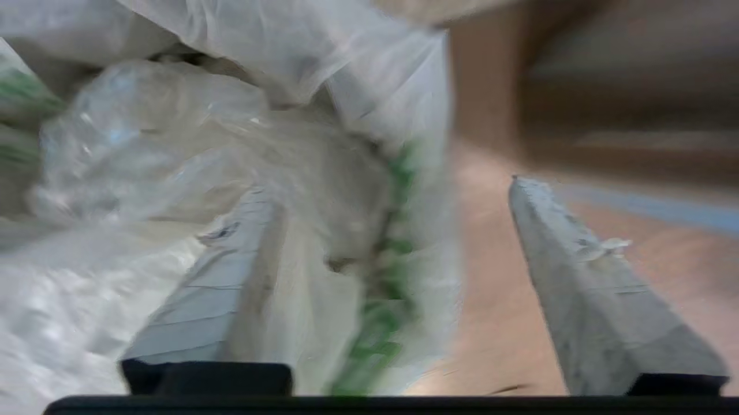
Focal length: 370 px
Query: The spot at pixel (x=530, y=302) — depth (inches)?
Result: 21.8 in or so.
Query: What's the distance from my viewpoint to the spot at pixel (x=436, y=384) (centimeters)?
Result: 55.1 cm.
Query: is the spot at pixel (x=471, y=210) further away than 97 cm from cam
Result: no
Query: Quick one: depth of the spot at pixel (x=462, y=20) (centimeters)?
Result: Maybe 43.5 cm.
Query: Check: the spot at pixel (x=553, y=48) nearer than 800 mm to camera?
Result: yes
